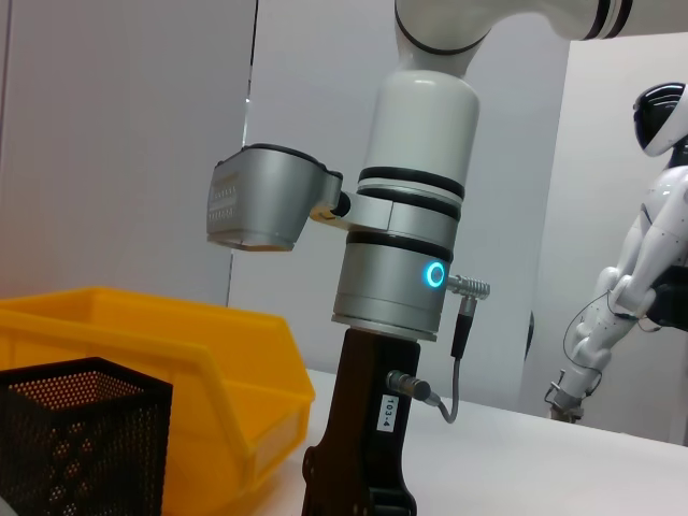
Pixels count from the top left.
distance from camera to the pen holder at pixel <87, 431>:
32cm
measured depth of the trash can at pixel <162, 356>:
42cm
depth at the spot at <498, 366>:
83cm
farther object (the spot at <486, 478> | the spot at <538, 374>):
the spot at <538, 374>
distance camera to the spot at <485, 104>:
82cm
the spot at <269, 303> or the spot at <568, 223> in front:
the spot at <269, 303>
